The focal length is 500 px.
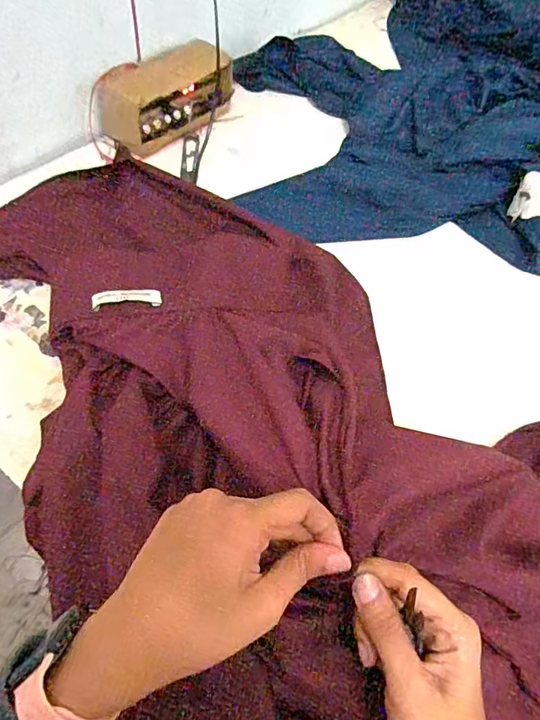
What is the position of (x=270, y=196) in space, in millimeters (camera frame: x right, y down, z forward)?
(1, -208, 634)

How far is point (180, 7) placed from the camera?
2.148 feet

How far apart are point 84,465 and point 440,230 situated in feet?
1.65

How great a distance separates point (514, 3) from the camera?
0.89 m

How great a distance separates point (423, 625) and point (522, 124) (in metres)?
0.69

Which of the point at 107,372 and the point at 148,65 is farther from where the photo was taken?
the point at 148,65

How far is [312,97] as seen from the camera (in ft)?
2.54

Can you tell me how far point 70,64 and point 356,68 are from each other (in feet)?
1.41

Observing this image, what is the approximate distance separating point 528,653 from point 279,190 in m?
0.55

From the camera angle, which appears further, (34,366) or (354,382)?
(34,366)

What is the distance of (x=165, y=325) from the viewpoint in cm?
45.3

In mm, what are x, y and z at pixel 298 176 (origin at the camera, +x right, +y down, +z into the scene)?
(38, -249, 675)

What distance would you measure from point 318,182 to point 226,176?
0.401 ft

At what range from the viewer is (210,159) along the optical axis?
2.159 feet

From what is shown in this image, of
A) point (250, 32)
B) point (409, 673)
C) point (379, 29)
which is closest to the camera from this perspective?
point (409, 673)

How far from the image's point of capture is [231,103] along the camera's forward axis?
28.84 inches

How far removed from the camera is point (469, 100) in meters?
0.74

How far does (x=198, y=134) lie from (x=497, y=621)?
2.142 feet

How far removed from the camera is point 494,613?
37.5cm

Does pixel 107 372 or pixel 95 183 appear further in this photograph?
pixel 95 183

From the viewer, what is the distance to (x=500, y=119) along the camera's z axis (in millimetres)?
707

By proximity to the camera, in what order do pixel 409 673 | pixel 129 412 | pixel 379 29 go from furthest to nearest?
pixel 379 29 > pixel 129 412 > pixel 409 673

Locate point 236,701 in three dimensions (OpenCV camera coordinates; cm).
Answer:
(-2.1, 21.5, 31.4)
